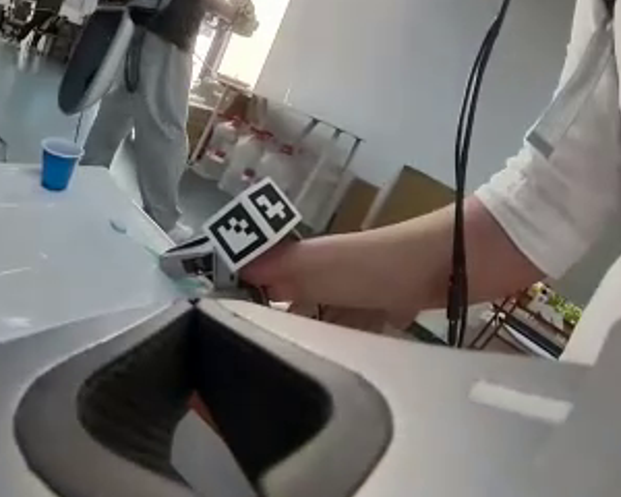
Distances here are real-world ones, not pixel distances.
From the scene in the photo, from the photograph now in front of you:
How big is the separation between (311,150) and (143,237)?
69.65 inches

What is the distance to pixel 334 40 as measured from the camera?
217.1 cm

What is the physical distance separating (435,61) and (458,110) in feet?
1.231

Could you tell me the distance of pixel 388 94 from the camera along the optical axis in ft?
7.083

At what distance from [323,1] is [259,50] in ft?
2.876

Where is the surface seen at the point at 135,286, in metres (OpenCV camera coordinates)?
(-0.219, 0.061, 0.373)

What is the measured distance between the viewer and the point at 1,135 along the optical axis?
1082 millimetres

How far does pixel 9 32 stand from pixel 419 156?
5.629 meters

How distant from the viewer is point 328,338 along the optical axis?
0.094m

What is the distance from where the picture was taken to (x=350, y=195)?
2.399m

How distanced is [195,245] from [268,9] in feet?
10.522

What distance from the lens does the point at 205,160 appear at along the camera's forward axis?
2.242 metres

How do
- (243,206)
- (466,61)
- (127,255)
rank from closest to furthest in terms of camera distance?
(243,206) → (127,255) → (466,61)

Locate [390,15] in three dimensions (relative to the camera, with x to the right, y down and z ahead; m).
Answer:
(0.716, -1.629, 1.980)

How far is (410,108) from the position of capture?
84.10 inches

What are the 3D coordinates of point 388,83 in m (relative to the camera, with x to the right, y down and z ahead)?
(0.627, -1.136, 2.140)

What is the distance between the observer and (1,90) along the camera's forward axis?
1.426 meters

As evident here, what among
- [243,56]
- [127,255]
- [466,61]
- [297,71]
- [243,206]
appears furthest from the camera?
[243,56]

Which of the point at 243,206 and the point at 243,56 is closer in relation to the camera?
the point at 243,206

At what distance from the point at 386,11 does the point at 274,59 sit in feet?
3.301

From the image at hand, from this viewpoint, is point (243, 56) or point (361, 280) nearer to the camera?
point (361, 280)

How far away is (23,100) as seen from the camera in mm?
1532

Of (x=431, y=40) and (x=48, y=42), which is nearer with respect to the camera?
(x=431, y=40)
